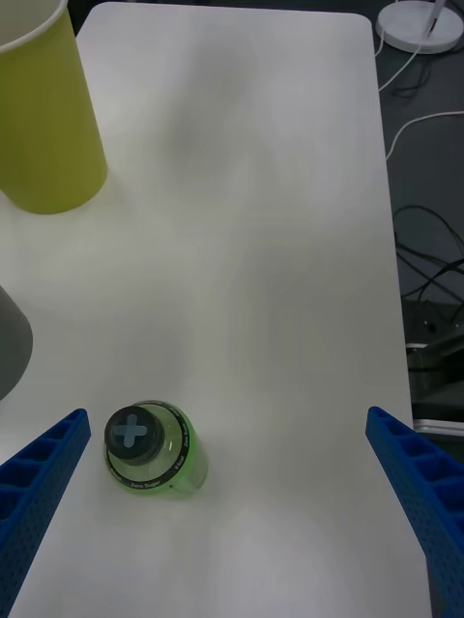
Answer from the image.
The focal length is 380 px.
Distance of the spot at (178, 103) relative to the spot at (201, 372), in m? 0.503
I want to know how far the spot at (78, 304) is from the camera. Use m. 0.484
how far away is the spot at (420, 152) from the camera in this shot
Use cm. 168.3
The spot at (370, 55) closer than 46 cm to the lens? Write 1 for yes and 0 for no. 0
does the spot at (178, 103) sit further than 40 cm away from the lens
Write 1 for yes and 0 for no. 1
